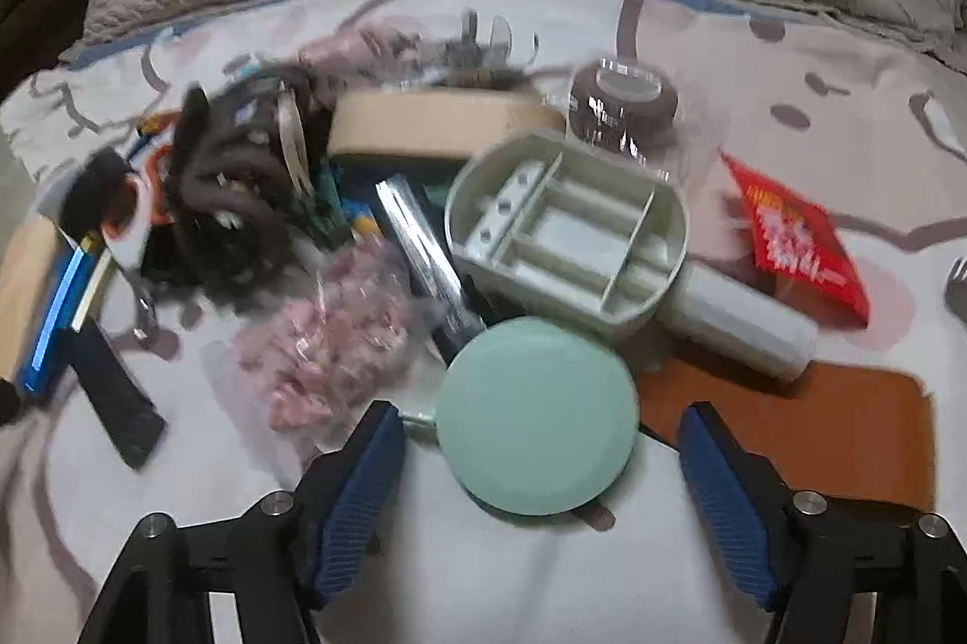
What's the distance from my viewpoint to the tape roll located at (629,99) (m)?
0.178 m.
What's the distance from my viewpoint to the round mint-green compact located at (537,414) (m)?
0.106 m.
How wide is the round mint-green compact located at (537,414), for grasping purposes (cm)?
4.7 cm.
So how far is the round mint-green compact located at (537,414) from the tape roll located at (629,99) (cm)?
13.4 cm.
